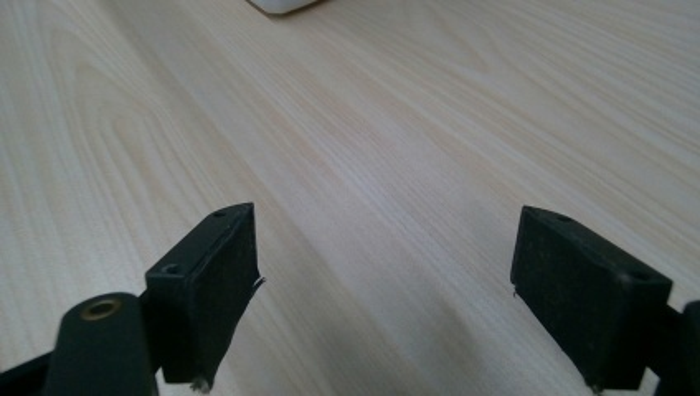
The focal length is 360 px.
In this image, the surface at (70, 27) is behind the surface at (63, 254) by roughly 7.6 centimetres.
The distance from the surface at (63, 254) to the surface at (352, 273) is 11.5 centimetres.
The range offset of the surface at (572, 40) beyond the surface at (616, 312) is 14.0 centimetres.
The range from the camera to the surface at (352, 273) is 13.6 centimetres.
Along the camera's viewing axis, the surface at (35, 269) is 13.9 centimetres out.
